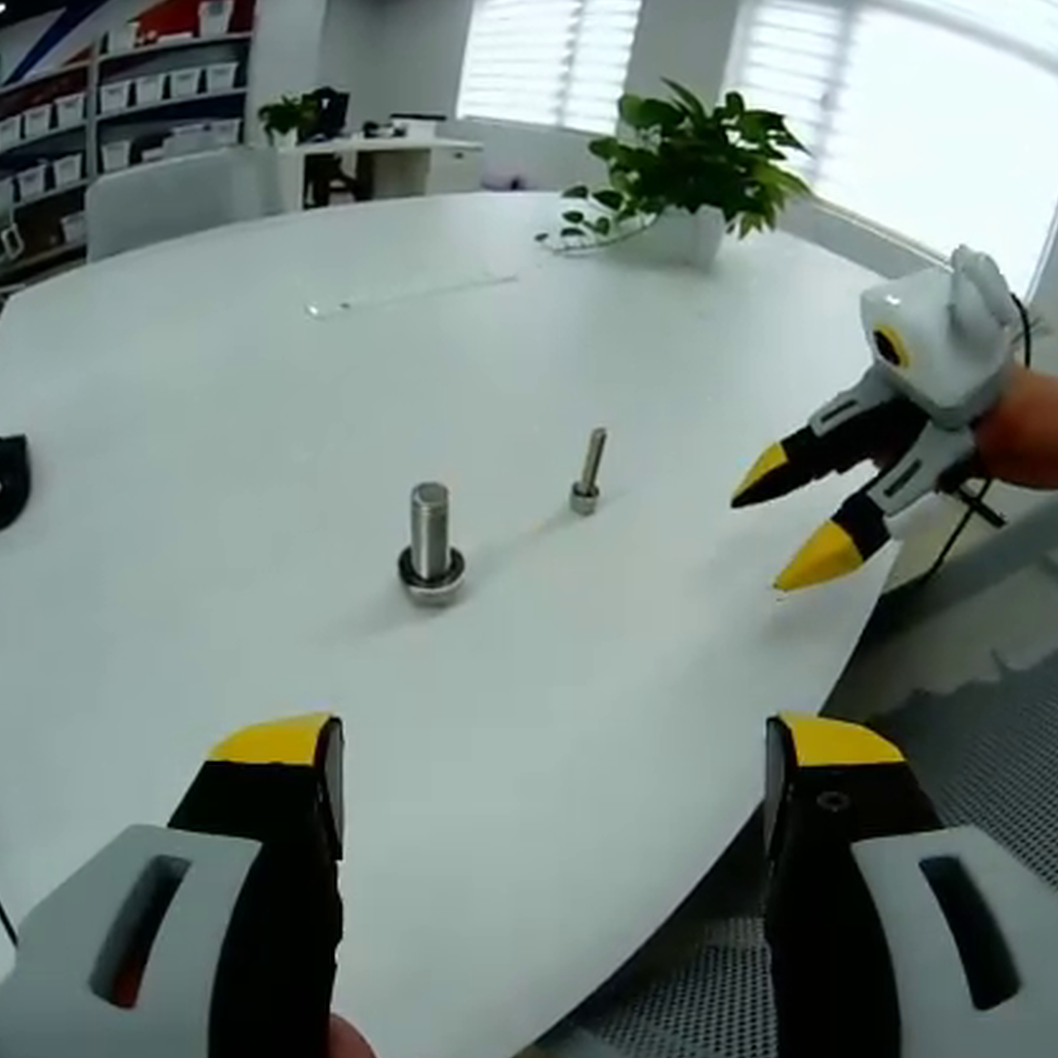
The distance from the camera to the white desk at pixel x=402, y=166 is 252 cm.
